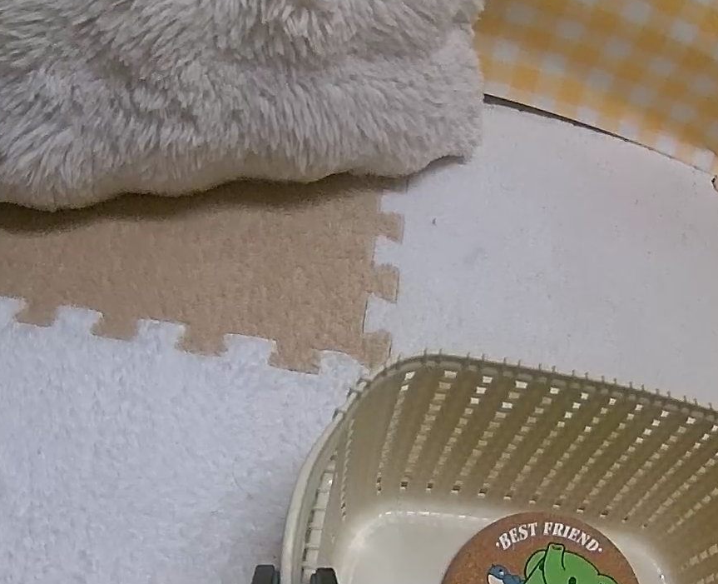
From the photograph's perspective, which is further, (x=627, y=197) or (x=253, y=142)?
(x=627, y=197)

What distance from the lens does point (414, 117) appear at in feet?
1.150

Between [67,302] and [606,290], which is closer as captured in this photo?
[67,302]

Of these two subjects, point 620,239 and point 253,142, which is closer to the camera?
point 253,142

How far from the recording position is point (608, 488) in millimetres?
240

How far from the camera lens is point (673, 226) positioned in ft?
1.407

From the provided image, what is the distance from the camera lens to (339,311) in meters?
0.322

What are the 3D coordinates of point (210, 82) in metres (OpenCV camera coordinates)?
(-0.070, -0.107, 0.291)

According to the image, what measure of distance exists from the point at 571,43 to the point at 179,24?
11.96 inches

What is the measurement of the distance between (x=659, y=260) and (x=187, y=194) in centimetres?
31.3

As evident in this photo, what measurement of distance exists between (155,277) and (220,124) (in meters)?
0.088

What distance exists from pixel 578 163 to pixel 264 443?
0.331m

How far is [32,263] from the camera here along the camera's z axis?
31.5 centimetres

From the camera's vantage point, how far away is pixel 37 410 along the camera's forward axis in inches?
10.15

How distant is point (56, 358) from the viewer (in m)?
0.278

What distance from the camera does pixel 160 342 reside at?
0.293 metres

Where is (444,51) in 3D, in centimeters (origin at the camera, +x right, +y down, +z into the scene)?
(5.2, -14.4, 34.7)
